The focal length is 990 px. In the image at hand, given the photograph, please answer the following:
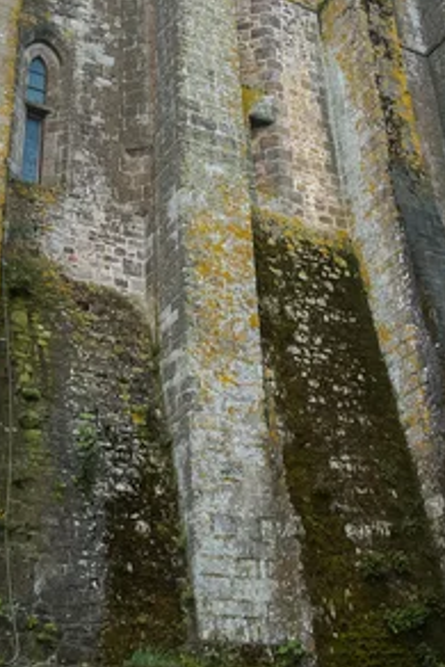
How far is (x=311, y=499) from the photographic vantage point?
11.9 meters

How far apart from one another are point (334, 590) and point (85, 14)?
877 cm

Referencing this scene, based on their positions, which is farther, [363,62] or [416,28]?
[416,28]

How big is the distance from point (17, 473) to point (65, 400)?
1.12 meters

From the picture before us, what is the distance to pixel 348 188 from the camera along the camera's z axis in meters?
15.2

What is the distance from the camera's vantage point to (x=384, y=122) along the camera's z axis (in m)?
14.5

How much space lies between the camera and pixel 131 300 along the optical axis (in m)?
12.7

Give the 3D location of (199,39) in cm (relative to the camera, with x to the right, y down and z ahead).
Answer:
(-33, -418, 1377)

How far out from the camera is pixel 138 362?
12150 millimetres

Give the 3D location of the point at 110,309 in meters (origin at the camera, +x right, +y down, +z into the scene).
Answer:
(-1.38, -0.31, 12.40)

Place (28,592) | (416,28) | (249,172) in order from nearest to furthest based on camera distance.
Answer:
(28,592) → (249,172) → (416,28)

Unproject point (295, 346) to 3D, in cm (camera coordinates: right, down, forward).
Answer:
(96, 15, 1315)

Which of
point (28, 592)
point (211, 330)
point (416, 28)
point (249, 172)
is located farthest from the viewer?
point (416, 28)

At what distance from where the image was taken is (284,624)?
10463 mm

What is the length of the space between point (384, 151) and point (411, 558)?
18.9 ft

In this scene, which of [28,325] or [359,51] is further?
[359,51]

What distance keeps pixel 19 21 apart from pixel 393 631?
884 centimetres

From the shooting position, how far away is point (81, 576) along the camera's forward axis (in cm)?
1027

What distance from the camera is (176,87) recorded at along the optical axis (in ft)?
43.4

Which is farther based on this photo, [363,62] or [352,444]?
[363,62]

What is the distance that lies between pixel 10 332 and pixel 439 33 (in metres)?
11.1

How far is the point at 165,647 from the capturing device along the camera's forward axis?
33.6 feet

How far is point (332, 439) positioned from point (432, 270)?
8.86ft
